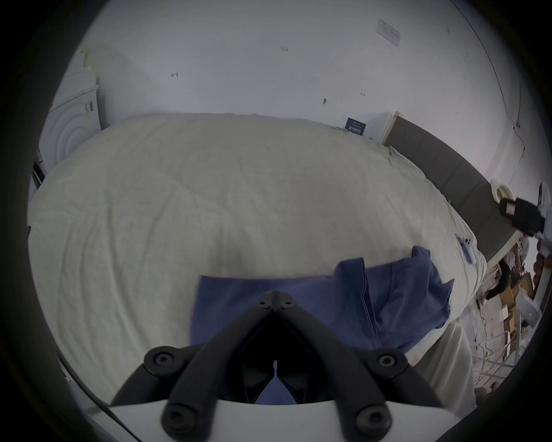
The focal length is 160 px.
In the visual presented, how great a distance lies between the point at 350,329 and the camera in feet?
0.520

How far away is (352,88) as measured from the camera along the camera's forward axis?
79.6cm

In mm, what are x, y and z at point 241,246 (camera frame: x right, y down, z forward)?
(-50, 35, 226)

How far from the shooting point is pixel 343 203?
351 millimetres

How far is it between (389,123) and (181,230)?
1.511 metres

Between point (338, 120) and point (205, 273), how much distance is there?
1252 mm

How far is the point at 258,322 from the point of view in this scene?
0.072 metres

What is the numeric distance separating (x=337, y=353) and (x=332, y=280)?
0.535 ft

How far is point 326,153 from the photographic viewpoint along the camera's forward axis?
536mm

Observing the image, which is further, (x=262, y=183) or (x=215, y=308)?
(x=262, y=183)

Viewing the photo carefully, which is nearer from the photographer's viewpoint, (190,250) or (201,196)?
(190,250)

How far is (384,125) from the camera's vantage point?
1004 millimetres

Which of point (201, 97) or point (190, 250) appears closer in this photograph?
point (190, 250)

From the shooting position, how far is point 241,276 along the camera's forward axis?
7.74 inches

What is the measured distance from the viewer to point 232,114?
0.774 meters

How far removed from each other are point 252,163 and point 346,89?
40.34 inches

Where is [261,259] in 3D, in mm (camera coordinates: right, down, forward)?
(-20, 52, 220)
